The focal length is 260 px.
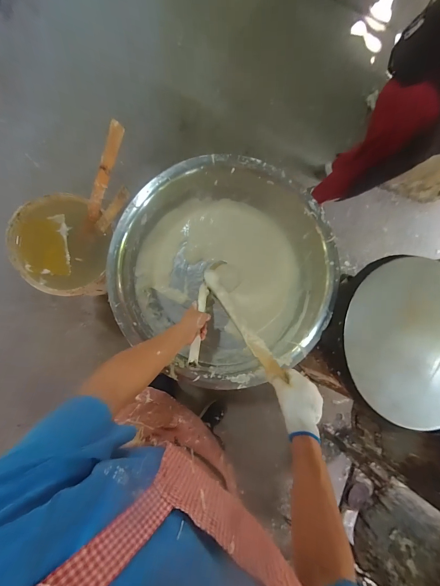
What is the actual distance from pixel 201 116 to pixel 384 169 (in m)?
1.143

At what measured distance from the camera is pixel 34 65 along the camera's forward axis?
1460 mm

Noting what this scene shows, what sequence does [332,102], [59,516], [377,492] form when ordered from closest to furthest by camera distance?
[59,516], [377,492], [332,102]

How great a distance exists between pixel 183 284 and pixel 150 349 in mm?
357

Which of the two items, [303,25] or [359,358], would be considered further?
[303,25]

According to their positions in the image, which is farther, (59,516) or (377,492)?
(377,492)

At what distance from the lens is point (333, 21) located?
1.585 metres

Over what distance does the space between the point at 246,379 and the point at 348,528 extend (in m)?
1.187

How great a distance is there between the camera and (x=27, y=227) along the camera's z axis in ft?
2.250

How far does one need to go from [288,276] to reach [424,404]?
1.484 ft

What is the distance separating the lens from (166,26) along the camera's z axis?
147.0cm

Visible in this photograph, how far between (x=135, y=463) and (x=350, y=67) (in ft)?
7.270

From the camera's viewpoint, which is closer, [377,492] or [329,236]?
[329,236]

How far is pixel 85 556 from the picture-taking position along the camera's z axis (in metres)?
0.169

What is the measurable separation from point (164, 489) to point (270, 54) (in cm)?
219.2

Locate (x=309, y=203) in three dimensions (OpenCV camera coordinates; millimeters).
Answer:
(221, -221, 650)

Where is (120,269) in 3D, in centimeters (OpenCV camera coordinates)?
(-24.1, -5.6, 64.0)

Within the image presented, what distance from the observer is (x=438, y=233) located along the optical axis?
1605 millimetres

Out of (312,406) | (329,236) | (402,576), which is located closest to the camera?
(312,406)

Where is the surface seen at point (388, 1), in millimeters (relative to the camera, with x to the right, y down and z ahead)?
(1121, -1946, 1759)

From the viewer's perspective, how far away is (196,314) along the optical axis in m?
0.586

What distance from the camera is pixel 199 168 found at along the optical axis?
634mm

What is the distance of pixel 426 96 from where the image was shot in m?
0.689
